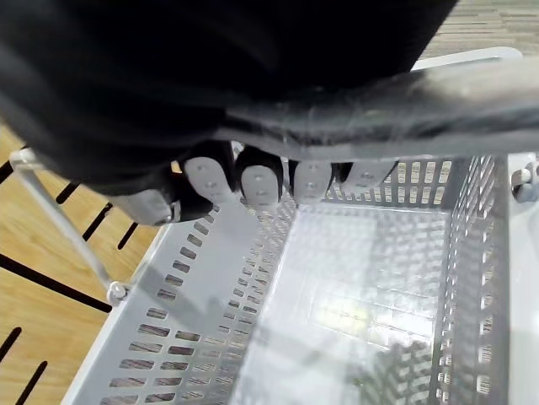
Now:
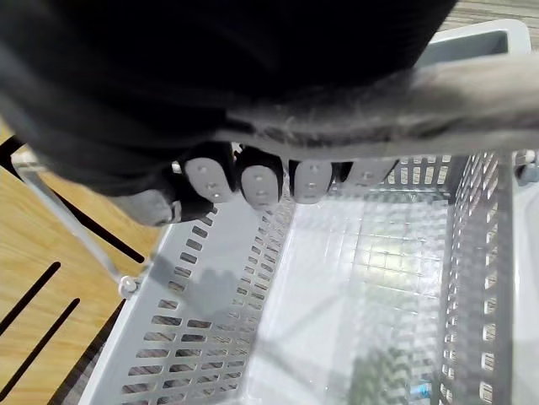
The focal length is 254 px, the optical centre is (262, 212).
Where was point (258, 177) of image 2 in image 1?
on the gripper
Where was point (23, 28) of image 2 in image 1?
on the gripper
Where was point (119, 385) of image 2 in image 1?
out of view
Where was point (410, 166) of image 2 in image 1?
hidden
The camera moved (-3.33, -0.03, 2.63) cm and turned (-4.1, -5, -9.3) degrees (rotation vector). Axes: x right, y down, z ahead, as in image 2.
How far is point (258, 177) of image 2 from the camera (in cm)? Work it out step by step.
Same point in image 1: it moves with the camera, so can't triangulate
Depth ≈ 8.9 cm
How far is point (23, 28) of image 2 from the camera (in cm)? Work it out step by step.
Same point in image 1: it moves with the camera, so can't triangulate
Depth ≈ 3.9 cm
